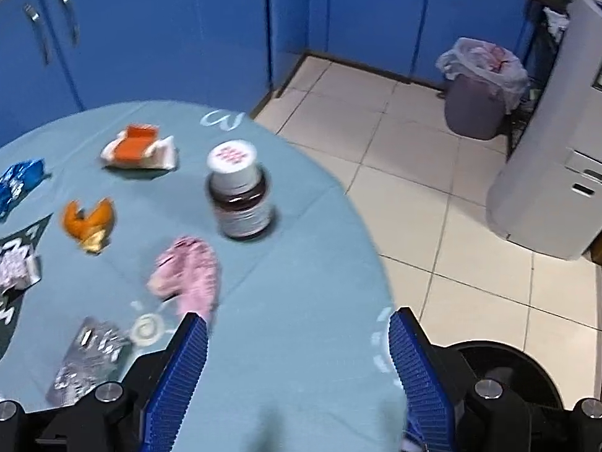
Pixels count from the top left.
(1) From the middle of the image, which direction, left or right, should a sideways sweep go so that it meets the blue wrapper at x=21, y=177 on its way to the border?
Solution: left
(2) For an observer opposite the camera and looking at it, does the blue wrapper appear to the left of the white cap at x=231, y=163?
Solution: no
